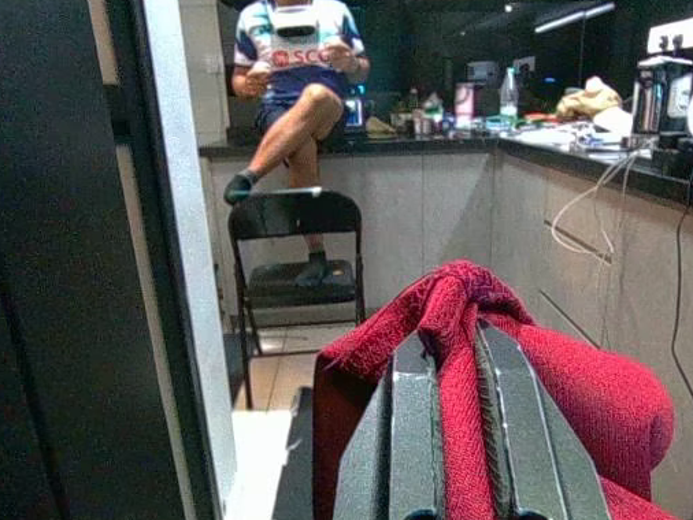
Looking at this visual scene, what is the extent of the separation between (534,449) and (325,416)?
5.3 centimetres

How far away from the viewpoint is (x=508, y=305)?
118mm

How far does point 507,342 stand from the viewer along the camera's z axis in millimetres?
94

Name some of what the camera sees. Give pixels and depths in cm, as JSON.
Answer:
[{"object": "red garment", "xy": [599, 405], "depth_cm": 9.4}]

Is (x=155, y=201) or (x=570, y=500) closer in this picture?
(x=570, y=500)

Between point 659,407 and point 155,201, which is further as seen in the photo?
point 155,201

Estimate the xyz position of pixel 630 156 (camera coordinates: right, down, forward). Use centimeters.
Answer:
(62.0, -22.6, 119.1)

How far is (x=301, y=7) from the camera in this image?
1.785m

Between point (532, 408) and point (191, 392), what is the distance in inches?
39.77

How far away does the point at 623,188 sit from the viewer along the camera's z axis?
119.5 centimetres

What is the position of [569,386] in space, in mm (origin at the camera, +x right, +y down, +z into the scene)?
(40, 23, 98)

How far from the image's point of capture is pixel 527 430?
2.94 inches

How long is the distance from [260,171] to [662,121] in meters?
1.116

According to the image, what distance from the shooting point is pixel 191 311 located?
3.353ft

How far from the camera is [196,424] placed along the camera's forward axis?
1.035 metres

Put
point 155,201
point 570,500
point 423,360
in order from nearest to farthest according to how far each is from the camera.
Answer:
point 570,500 < point 423,360 < point 155,201

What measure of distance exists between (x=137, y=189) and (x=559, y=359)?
0.912m

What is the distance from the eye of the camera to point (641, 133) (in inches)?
59.41
